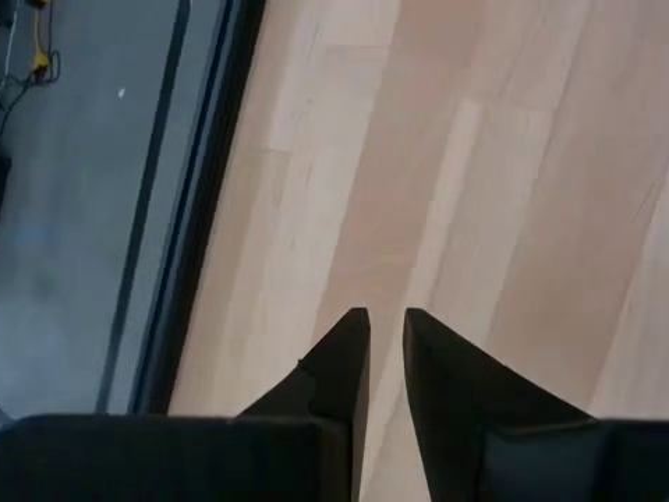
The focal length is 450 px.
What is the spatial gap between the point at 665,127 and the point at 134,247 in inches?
70.14

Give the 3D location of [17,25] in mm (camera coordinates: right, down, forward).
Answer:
(-1621, -1149, 2315)

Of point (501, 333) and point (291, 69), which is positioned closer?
point (501, 333)

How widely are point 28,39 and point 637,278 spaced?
9.385ft

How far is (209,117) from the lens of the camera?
301 millimetres

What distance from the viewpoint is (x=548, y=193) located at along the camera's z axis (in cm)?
20.4

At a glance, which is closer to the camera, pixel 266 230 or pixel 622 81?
pixel 622 81

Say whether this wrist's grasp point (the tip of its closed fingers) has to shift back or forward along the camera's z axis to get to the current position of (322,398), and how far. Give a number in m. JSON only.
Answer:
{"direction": "back", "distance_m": 0.045}

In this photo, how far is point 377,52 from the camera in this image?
0.255m

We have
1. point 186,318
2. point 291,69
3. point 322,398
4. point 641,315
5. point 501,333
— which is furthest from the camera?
point 186,318

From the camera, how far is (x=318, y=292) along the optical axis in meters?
0.265

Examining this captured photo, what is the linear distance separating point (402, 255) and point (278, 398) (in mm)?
181

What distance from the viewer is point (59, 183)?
2039 millimetres

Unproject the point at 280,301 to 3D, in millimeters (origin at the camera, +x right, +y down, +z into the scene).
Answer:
(-33, 31, 279)

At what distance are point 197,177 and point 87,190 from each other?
1888 mm

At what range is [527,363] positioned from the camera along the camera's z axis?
20.4cm

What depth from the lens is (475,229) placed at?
0.220 meters

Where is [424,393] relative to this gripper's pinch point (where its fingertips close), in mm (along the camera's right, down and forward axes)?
(5, 7, -24)

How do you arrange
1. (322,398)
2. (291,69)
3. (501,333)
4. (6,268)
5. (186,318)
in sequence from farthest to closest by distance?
(6,268), (186,318), (291,69), (501,333), (322,398)

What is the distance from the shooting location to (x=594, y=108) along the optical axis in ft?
0.644

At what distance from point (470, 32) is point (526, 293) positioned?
0.133 m

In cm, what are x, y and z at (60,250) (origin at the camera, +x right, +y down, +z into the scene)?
(-120.6, -0.3, 198.8)

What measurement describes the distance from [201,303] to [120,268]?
1.620 meters

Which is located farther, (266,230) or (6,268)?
(6,268)

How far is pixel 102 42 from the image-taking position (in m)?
1.955

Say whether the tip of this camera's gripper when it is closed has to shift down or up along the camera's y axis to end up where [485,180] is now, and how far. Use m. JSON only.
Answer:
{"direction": "up", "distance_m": 0.055}

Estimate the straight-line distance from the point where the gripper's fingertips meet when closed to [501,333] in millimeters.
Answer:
122
